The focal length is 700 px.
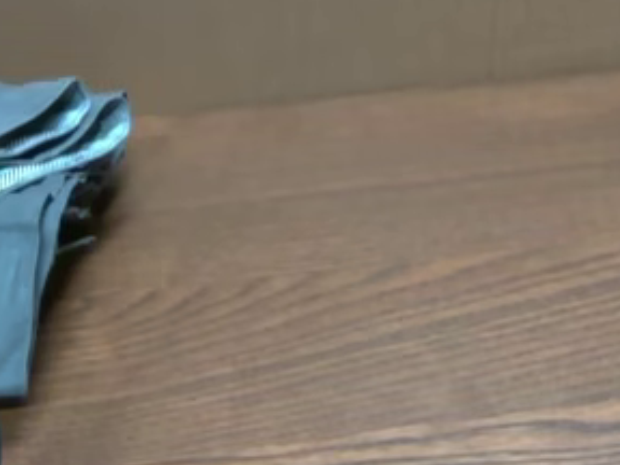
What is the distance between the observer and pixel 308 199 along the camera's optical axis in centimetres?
47.5

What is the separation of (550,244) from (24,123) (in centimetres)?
30.5

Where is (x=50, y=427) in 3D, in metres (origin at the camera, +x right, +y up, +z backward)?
(-0.116, -0.087, -0.323)

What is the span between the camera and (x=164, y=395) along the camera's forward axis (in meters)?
0.336

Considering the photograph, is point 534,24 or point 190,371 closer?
point 190,371

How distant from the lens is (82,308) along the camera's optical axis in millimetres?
392

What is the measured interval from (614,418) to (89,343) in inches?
10.08

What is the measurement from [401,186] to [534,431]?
21.7cm

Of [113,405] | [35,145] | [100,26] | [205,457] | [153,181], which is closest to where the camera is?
[205,457]

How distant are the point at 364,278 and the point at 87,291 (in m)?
0.158

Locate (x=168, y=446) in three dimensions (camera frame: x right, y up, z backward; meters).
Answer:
(-0.061, -0.092, -0.310)

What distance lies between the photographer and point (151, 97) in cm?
60.8

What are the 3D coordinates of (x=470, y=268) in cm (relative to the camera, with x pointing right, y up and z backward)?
(9.3, -2.0, -40.2)

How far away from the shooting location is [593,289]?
378 mm

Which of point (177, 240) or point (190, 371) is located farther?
point (177, 240)

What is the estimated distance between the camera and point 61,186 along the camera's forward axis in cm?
35.1

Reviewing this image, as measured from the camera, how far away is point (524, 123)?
1.807 ft

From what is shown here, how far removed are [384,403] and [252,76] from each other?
1.200ft

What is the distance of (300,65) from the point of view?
604 mm

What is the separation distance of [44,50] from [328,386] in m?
0.401

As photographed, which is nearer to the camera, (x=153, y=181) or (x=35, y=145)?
(x=35, y=145)

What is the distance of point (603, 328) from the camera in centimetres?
35.1

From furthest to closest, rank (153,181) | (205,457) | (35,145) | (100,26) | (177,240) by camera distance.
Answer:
(100,26) > (153,181) > (177,240) > (35,145) > (205,457)
